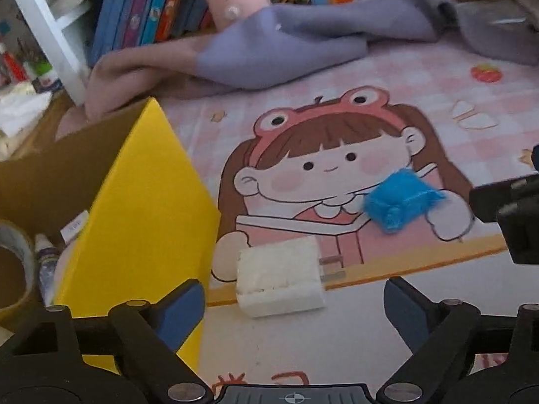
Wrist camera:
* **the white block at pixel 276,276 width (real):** 50mm.
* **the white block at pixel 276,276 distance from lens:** 208mm.
